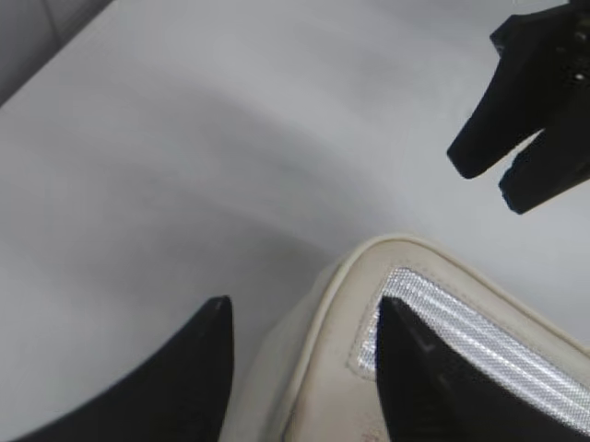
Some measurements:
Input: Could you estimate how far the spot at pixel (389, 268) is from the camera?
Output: 177 millimetres
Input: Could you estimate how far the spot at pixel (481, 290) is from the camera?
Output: 181 millimetres
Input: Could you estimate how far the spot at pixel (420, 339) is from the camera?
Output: 94 millimetres
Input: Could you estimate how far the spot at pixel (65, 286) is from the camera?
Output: 283 millimetres
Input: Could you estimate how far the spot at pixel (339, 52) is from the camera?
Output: 405 millimetres
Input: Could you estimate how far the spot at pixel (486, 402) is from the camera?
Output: 73 millimetres
